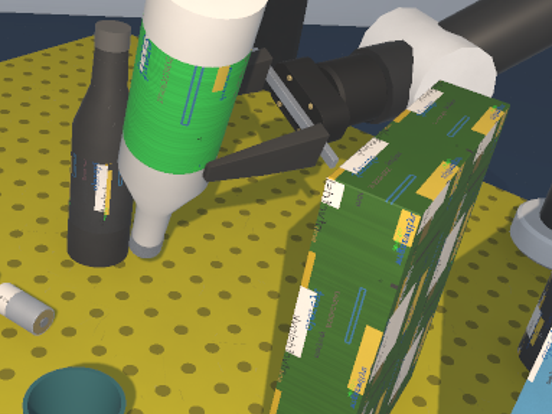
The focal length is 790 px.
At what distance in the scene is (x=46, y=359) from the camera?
64.5 cm

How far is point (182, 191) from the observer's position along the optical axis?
61.1 centimetres

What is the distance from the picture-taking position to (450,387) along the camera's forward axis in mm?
704

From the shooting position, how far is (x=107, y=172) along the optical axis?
0.705m

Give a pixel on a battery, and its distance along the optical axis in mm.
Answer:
(22, 309), 657 mm

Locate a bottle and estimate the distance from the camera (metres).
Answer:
(97, 156), 0.696 metres

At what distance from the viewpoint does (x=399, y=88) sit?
0.690m

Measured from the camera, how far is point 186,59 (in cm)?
50.4

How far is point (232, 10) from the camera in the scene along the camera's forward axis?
48.6 centimetres

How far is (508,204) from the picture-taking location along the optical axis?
1020mm
